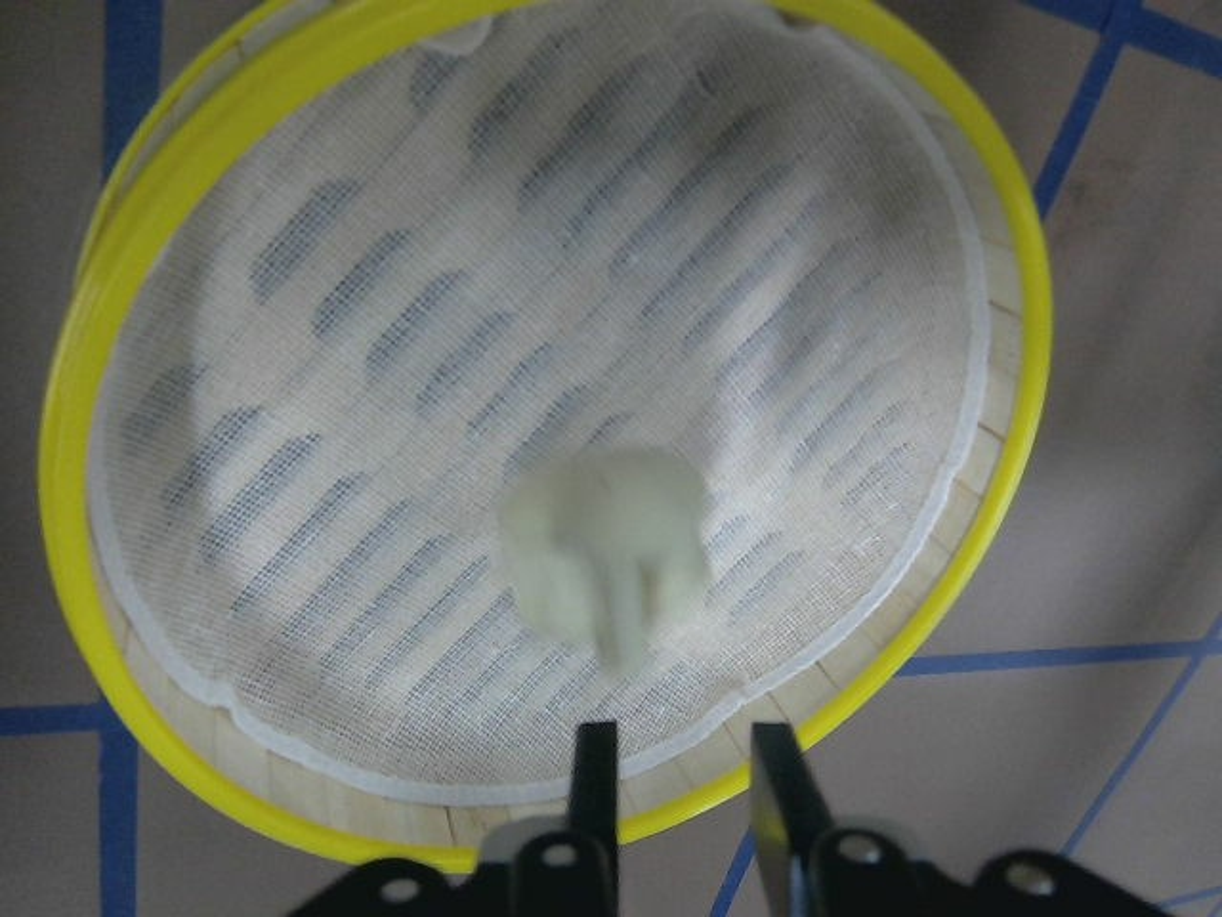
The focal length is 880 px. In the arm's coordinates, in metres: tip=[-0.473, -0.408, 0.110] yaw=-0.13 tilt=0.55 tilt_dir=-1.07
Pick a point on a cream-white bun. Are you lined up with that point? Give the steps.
Cream-white bun: pixel (610, 547)
Going straight down, the gripper lands at: (567, 554)
Gap right in the image ≈ 0.011 m
Gap up in the image ≈ 0.000 m
Image right, in the arm's axes = (cos(yaw), sin(yaw)) = (cos(-0.13), sin(-0.13)) = (0.992, -0.130)
Image up, in the arm's axes = (-sin(yaw), cos(yaw)) = (0.130, 0.992)
Move = gap right × image right + gap up × image up = 0.011 × (0.992, -0.130) + 0.000 × (0.130, 0.992) = (0.011, -0.001) m
New position = tip + move = (-0.473, -0.408) + (0.011, -0.001) = (-0.462, -0.409) m
Distance to move = √(0.011² + (-0.001)²) = 0.011 m
Lined up (within 0.02 m)? 0.011 < 0.02, so yes
